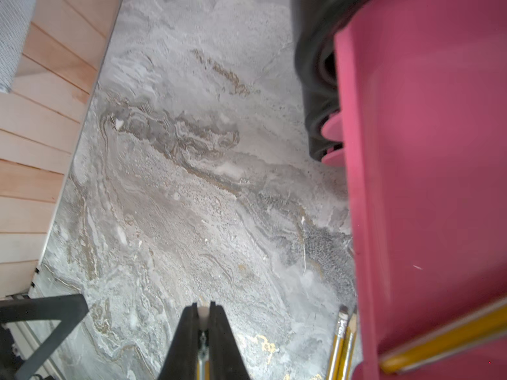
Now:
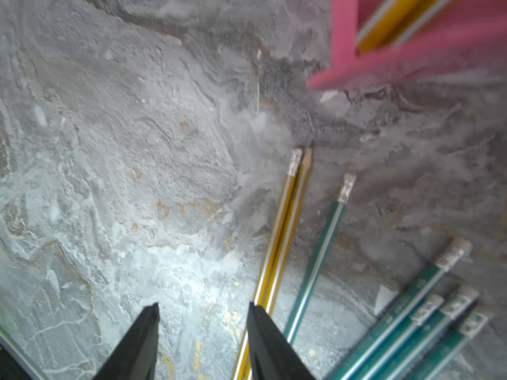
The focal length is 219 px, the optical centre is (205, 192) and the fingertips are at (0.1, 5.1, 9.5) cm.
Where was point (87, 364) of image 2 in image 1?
out of view
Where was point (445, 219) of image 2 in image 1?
out of view
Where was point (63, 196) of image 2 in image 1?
[140, 307]
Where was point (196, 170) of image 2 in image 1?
[254, 309]
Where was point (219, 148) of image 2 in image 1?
[273, 294]
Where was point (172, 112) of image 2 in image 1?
[231, 255]
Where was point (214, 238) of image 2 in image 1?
[273, 374]
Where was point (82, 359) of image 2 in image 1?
out of view
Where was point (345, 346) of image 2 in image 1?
out of view
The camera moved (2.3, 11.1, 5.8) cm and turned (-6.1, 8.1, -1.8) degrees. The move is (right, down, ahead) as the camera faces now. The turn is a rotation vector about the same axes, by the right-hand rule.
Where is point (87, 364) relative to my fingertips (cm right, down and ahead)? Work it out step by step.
Match in image 1: out of view, so can't triangulate
Estimated depth ≈ 22.0 cm
Right of the camera ≈ -11.8 cm
Down from the camera ≈ 16.2 cm
Offset = (right, down, depth) - fingertips = (-11.8, 16.2, 22.0) - (0.1, 5.1, 9.5) = (-11.9, 11.1, 12.5) cm
If I closed now, would that point be between the fingertips? no
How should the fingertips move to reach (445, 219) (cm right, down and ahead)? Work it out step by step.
Match in image 1: out of view, so can't triangulate
Estimated depth ≈ 13.3 cm
Right of the camera ≈ 14.7 cm
Down from the camera ≈ 1.5 cm
Offset = (right, down, depth) - fingertips = (14.7, 1.5, 13.3) - (0.1, 5.1, 9.5) = (14.6, -3.6, 3.8) cm
If I closed now, would that point be between the fingertips? no
